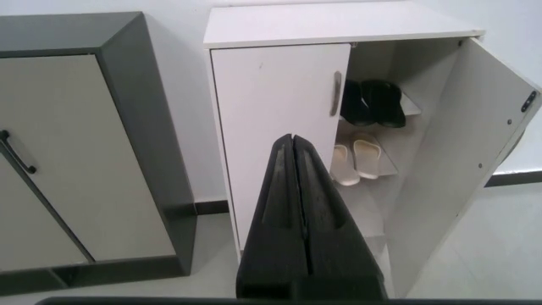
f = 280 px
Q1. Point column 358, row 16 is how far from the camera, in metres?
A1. 0.546 metres

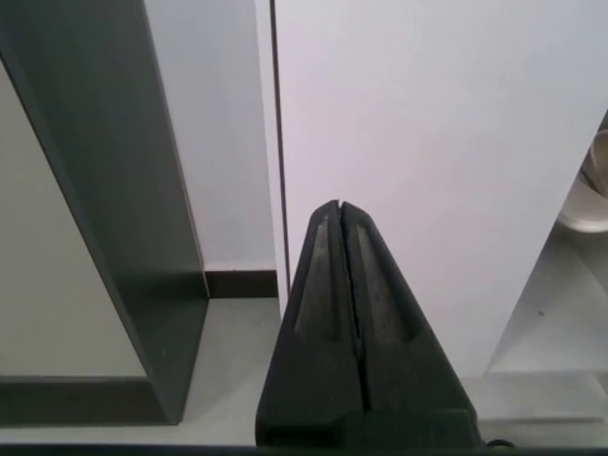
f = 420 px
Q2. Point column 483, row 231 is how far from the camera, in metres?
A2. 0.354 metres

